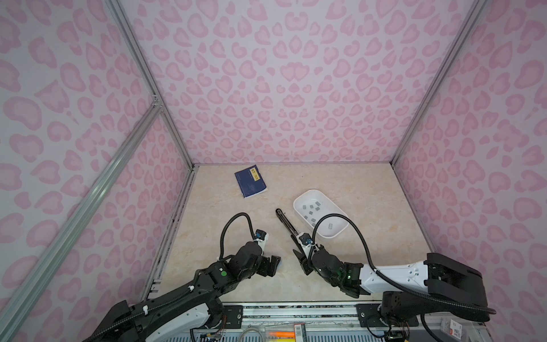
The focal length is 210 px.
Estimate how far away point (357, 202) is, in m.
1.069
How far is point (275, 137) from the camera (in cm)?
113.6
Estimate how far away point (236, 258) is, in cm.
62.2
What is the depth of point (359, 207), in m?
1.046
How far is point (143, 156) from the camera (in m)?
0.876
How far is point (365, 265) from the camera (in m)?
0.603
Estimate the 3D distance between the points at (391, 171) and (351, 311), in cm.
77.8
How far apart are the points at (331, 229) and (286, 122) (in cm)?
55.9
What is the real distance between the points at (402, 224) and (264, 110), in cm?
83.6
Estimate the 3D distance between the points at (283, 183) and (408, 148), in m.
0.699
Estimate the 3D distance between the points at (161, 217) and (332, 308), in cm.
83.3
